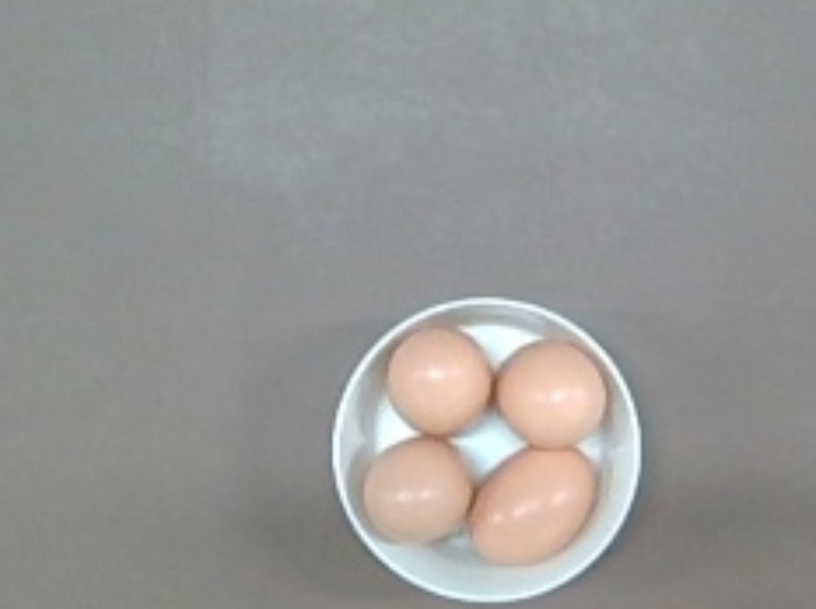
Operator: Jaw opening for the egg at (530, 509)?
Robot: about 4.5 cm
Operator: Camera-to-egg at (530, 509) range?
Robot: about 51.8 cm
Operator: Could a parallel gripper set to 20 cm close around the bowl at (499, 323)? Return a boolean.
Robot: true
